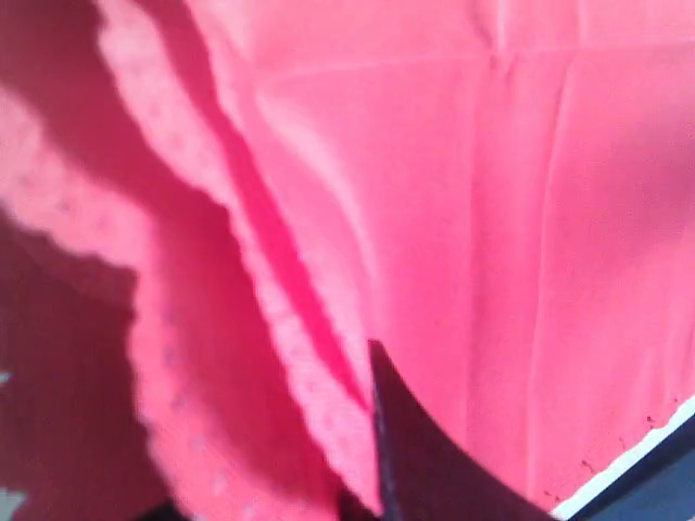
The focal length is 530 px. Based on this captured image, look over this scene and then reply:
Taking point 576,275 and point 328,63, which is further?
point 576,275

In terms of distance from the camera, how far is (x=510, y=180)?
0.695 ft

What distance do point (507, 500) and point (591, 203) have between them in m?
0.22

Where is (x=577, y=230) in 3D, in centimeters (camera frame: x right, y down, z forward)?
(10.9, -0.3, 25.3)

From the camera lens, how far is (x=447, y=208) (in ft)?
0.64

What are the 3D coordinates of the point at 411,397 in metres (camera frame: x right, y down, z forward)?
(0.011, 0.027, 0.090)

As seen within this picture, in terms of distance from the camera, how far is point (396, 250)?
18.9cm

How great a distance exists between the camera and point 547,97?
0.692ft

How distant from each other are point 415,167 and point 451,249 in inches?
1.57

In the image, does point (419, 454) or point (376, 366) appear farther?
point (376, 366)

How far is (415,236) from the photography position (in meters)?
0.19

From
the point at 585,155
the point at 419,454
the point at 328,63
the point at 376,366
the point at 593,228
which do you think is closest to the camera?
the point at 419,454

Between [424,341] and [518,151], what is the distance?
8.3cm

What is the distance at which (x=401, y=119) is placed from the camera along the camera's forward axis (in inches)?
6.74

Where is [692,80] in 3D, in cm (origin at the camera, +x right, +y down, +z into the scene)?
(17.9, -8.0, 27.9)

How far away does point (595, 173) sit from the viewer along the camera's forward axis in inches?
9.81

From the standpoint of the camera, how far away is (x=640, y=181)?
0.909 ft

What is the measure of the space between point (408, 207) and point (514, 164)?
54mm

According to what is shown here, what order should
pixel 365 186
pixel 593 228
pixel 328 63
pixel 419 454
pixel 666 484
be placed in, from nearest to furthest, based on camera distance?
pixel 419 454 < pixel 328 63 < pixel 365 186 < pixel 593 228 < pixel 666 484

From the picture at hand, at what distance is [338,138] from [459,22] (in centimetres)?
5.6

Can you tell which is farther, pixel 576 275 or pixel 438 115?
pixel 576 275

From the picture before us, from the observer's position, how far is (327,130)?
158mm

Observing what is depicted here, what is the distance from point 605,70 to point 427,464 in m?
0.21
